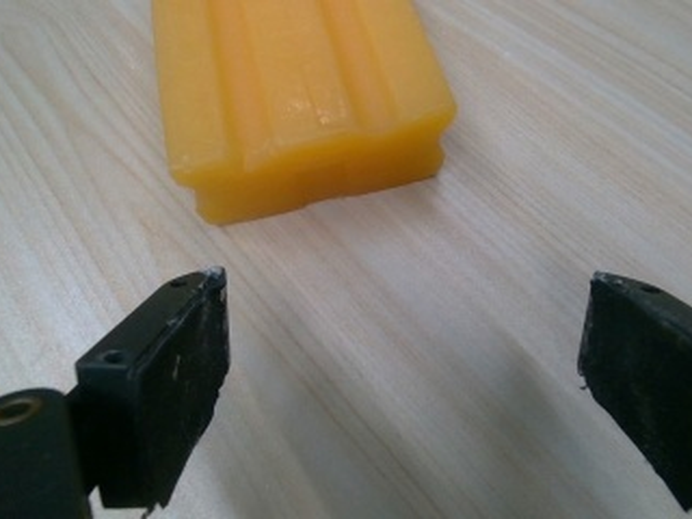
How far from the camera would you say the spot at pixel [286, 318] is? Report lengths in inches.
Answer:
5.0 in
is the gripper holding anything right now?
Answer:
no, its jaws are open with nothing between them.
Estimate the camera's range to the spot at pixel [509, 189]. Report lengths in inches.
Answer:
5.3 in
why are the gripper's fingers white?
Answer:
they're not white, they're black
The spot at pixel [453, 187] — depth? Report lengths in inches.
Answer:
5.4 in
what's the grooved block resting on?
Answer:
a light wood-grain surface
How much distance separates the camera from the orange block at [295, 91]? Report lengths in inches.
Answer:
4.6 in
